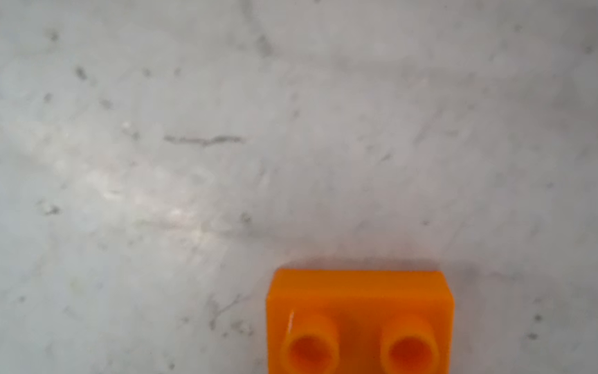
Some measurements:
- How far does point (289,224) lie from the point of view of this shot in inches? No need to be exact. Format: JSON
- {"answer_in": 3}
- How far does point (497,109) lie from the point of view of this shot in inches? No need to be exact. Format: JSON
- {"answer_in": 3}
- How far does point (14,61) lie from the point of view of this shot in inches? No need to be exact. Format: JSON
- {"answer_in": 3}
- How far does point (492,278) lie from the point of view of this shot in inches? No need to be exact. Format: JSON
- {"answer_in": 3}
